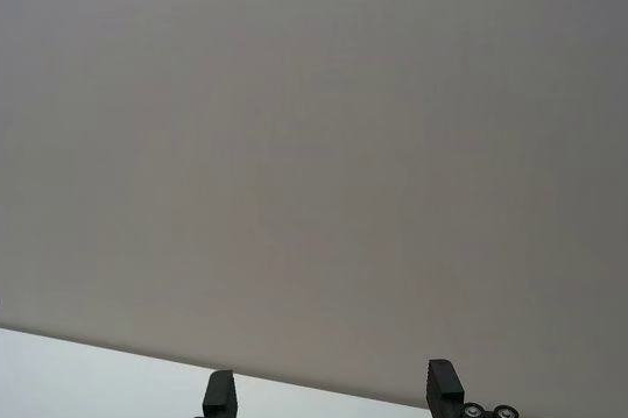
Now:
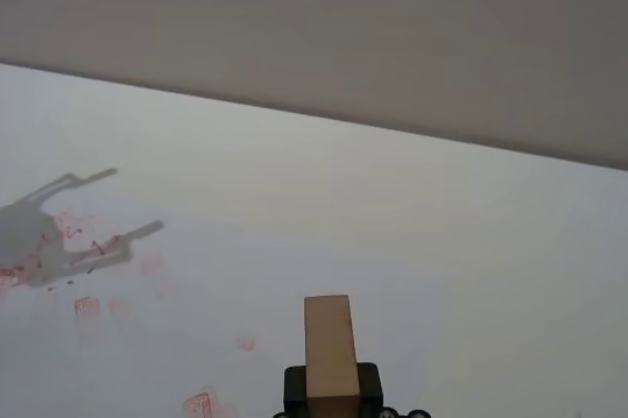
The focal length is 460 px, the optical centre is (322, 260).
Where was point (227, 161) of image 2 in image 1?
out of view
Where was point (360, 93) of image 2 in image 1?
[266, 354]
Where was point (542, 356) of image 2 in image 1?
out of view
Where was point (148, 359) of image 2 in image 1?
out of view
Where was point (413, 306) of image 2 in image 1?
out of view
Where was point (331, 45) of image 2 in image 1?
[241, 319]
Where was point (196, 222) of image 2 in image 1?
out of view
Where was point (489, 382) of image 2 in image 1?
out of view
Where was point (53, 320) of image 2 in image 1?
out of view
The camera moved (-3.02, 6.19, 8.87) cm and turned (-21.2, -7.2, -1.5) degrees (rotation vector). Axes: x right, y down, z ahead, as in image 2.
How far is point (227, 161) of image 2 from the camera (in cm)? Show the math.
Same point in image 1: out of view, so can't triangulate
Estimated depth ≈ 35.0 cm
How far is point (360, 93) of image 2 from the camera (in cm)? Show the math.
Same point in image 1: (266, 354)
Lens distortion: small
With the camera's turn undone = (266, 354) rotated by (21.2, 7.2, 1.5) degrees = (325, 181)
Parallax in y = 181 − 93 = 88 px
Pixels from centre = 181 − 260 = -79 px
Depth = (focal length × move down − pixels from centre × move ahead) ÷ parallax = (460 × 6.19 − (-79) × 8.87) ÷ 88 = (2847.4 − (-700.73)) ÷ 88 = 3548.13 ÷ 88 = 40.3 cm
